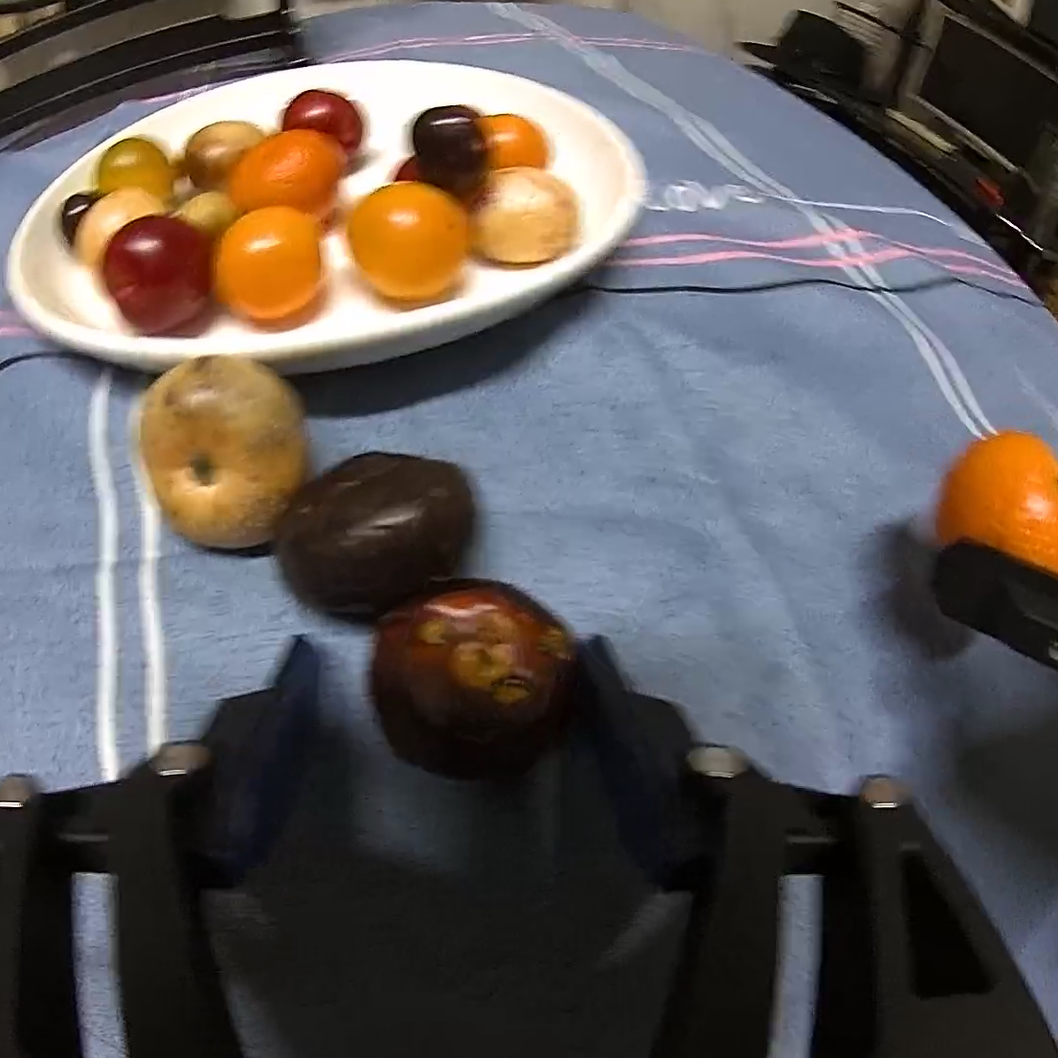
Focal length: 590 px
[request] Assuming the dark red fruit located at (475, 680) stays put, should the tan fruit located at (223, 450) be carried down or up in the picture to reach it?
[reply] Down
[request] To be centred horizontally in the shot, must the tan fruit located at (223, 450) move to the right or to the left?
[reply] Right
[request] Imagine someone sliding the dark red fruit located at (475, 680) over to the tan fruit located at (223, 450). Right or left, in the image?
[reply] Left
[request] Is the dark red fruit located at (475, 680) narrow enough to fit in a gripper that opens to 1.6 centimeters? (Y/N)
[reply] N
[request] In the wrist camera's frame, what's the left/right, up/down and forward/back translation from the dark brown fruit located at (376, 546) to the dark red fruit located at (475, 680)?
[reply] 1.8 centimeters to the right / 2.4 centimeters down / 0.4 centimeters back
